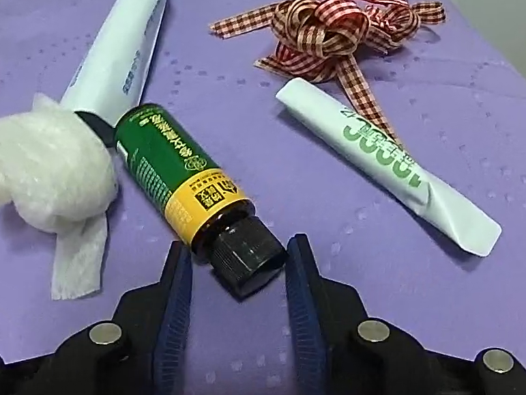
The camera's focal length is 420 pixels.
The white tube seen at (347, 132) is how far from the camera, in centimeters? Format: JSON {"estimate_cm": 14.2}
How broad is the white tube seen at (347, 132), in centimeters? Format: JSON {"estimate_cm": 1.4}
